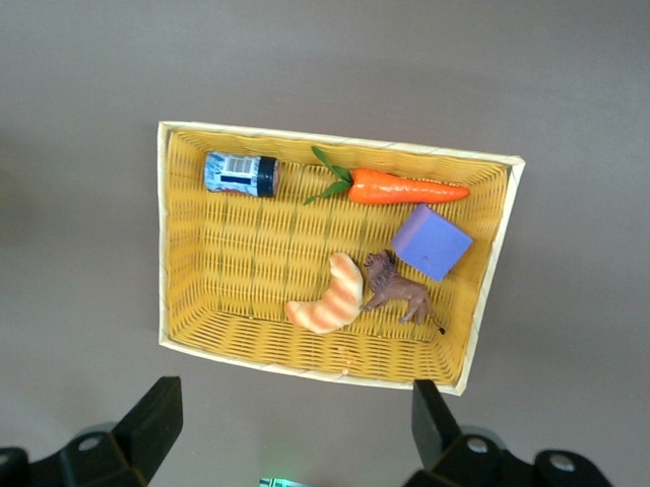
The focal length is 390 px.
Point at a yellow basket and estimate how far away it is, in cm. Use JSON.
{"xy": [240, 256], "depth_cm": 52.0}
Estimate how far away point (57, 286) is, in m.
0.555
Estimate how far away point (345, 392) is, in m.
0.568
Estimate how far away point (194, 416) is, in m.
0.598
